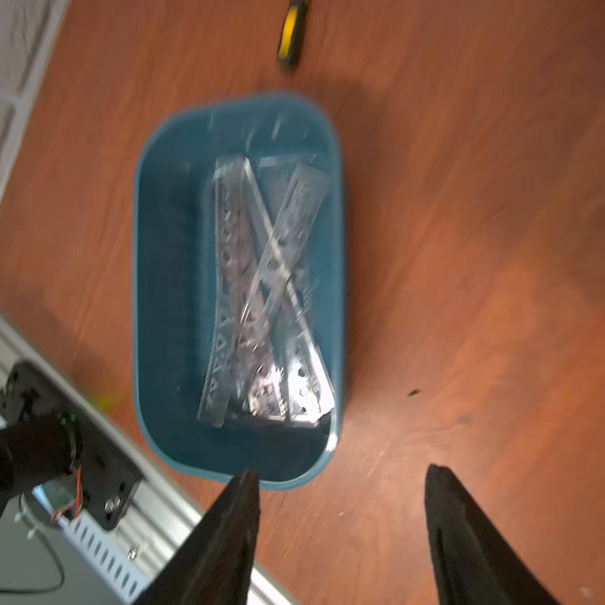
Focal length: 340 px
- remaining TCP advance to the box at 171,261: 0.20 m
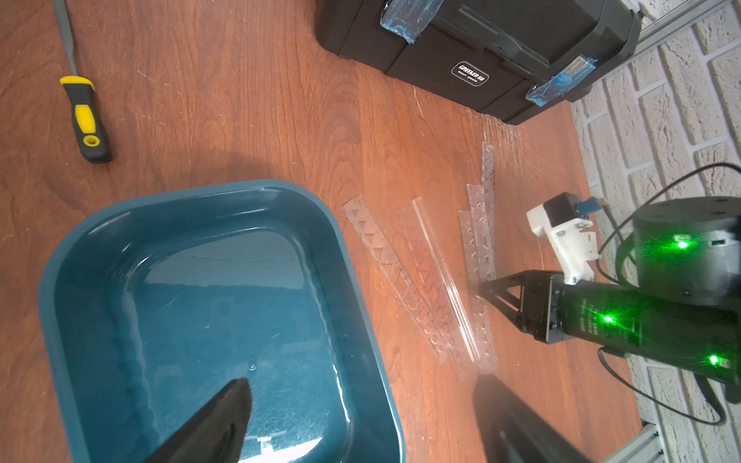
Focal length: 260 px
- remaining TCP advance to the yellow-and-black screwdriver at 86,116: 0.14 m
